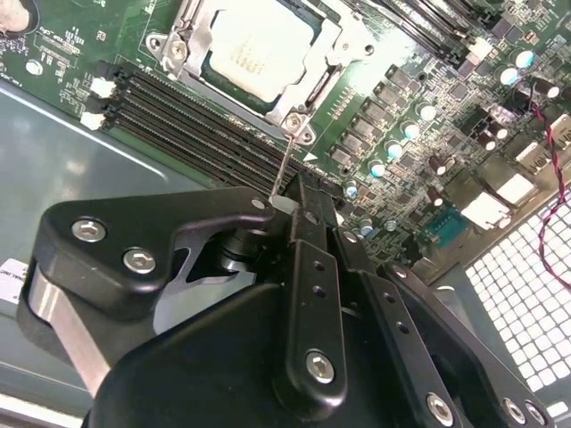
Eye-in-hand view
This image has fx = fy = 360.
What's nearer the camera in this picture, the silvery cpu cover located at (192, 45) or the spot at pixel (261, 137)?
The silvery cpu cover located at (192, 45) is nearer.
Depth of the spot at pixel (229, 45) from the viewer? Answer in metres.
I'd say 0.172 m.
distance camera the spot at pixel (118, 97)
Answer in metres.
Estimated at 0.186 m.
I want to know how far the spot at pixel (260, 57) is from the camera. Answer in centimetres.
The depth is 17.5 cm.
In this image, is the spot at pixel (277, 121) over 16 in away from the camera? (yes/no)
no
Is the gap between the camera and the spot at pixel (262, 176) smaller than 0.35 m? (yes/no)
yes
